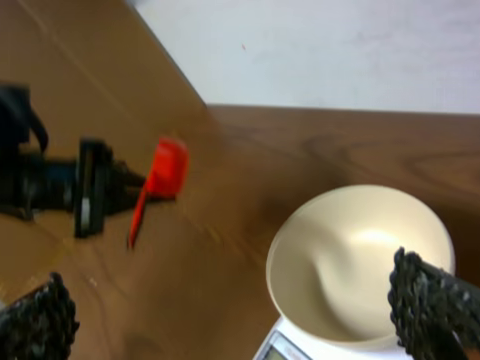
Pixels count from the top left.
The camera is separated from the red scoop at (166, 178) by 338 mm.
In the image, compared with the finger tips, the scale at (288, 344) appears lower.
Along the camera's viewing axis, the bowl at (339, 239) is 384 mm out.
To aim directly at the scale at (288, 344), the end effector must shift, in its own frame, down.
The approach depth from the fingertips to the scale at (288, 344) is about 183 mm.
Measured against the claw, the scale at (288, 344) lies right.
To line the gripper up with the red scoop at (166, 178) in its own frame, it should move 57 mm left and 69 mm down.
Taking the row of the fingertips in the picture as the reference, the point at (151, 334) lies below it.
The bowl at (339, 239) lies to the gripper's right.
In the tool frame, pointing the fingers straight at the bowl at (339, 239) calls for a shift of 140 mm right and 154 mm down.
